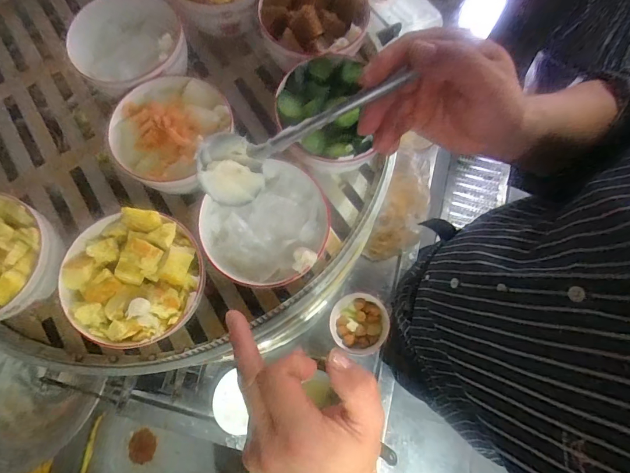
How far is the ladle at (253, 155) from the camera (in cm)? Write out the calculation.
Opposite edges: (197, 151), (416, 75)
Physical size ≈ 16.6 cm
Size in the image = √((416 - 197)² + (151 - 75)²) = 232 px
Focal length ≈ 380 px
Distance = focal length · physical size / size in the image = 380 · 16.6 / 232 = 27.2 cm
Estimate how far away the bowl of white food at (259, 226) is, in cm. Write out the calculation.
Opposite edges: (197, 223), (330, 223)
Physical size ≈ 13.9 cm
Size in the image = 330 - 197 = 133 px
Distance = focal length · physical size / size in the image = 380 · 13.9 / 133 = 39.7 cm
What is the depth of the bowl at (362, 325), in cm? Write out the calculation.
Opposite edges: (359, 292), (359, 356)
Physical size ≈ 14.4 cm
Size in the image = 356 - 292 = 64 px
Distance = focal length · physical size / size in the image = 380 · 14.4 / 64 = 85.5 cm
